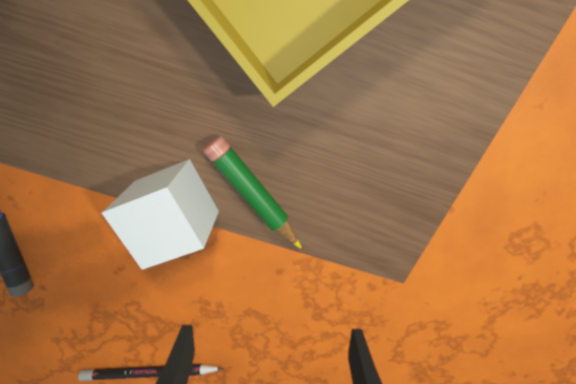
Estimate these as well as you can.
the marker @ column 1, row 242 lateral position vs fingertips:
left 20 centimetres
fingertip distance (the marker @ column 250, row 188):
10 centimetres
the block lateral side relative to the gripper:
left
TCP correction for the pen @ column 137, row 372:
left 13 centimetres, down 17 centimetres
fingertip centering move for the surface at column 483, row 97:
right 13 centimetres, up 7 centimetres
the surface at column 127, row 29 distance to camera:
19 centimetres
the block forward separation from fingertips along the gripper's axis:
7 centimetres
